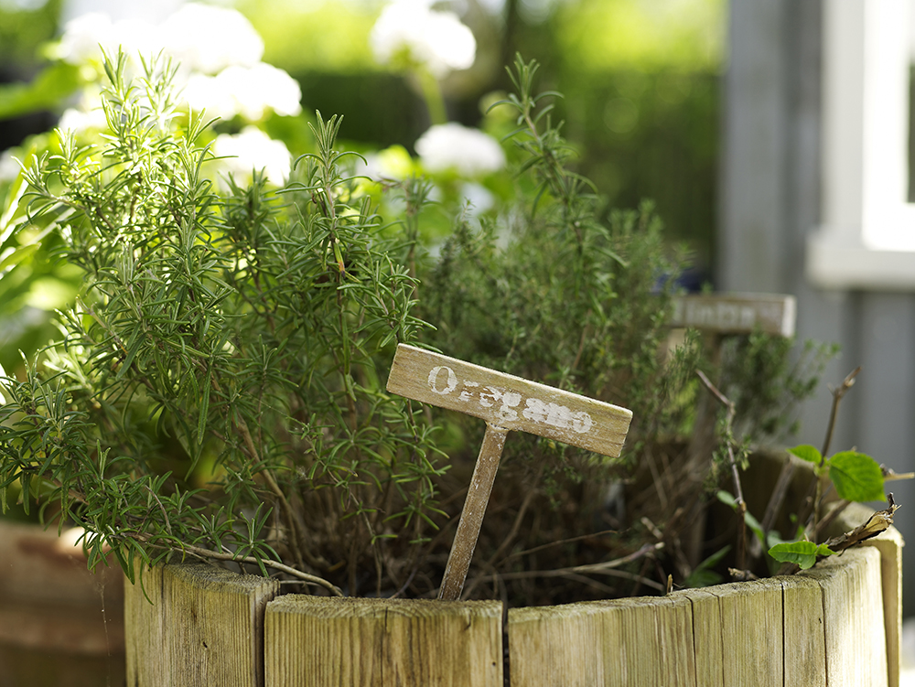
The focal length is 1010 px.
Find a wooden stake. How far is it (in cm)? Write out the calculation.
Location: (500, 419)
Edge pixels: (387, 388), (621, 443)
Span in pixels = sqrt((621 - 387)^2 + (443 - 388)^2) = 240 px
Physical span ≈ 12.7 cm
Depth = focal length * physical span / span in pixels = 1010 * 12.7 / 240 = 53.4 cm
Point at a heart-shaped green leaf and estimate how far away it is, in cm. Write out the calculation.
Location: (799, 552)
Edge pixels: (769, 552), (834, 552)
Span in pixels = 834 - 769 = 65 px
Physical span ≈ 3.7 cm
Depth = focal length * physical span / span in pixels = 1010 * 3.7 / 65 = 57.5 cm
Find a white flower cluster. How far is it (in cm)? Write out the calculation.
Location: (459, 150)
Edge pixels: (415, 144), (504, 157)
Span in pixels = sqrt((504 - 415)^2 + (157 - 144)^2) = 90 px
Physical span ≈ 10.0 cm
Depth = focal length * physical span / span in pixels = 1010 * 10.0 / 90 = 112.2 cm
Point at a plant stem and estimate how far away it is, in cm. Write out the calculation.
Location: (733, 470)
Edge pixels: (700, 370), (746, 565)
Span in pixels = sqrt((746 - 700)^2 + (565 - 370)^2) = 200 px
Physical span ≈ 12.6 cm
Depth = focal length * physical span / span in pixels = 1010 * 12.6 / 200 = 63.6 cm
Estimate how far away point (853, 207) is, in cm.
114.2
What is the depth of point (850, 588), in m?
0.576
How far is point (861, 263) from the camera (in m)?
1.117
